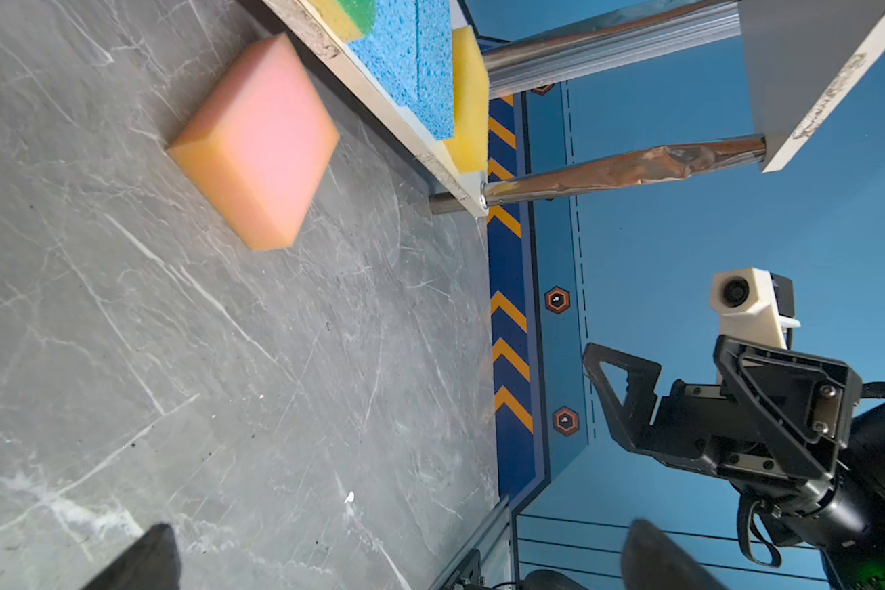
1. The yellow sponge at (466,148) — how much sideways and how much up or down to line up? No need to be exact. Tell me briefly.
Roughly 0.06 m right and 0.01 m up.
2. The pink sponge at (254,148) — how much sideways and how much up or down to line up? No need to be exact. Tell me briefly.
Roughly 0.07 m left and 0.04 m up.
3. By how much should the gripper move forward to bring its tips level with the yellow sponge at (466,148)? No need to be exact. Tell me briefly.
About 0.36 m along the axis.
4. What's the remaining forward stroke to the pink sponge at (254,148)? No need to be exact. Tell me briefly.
0.18 m from the fingertips.
